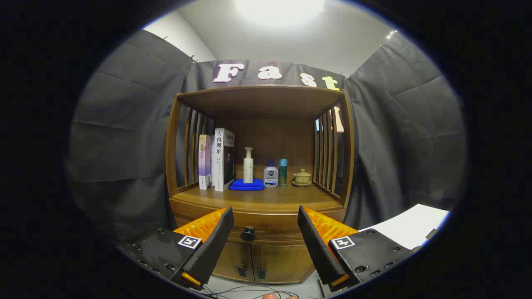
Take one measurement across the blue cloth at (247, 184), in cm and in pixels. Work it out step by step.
Actual size ≈ 12.1 cm
Edges: (232, 184), (263, 184)
Size in the image = 263 - 232 = 31 px
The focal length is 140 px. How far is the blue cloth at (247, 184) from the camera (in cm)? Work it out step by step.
Distance = focal length × actual size / size in the image = 140 × 12.1 / 31 = 54.6 cm
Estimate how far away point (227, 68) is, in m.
1.11
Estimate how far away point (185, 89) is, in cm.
95.0
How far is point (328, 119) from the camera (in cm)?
46.9
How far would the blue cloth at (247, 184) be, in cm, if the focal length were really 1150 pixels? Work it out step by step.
Distance = focal length × actual size / size in the image = 1150 × 12.1 / 31 = 448.9 cm
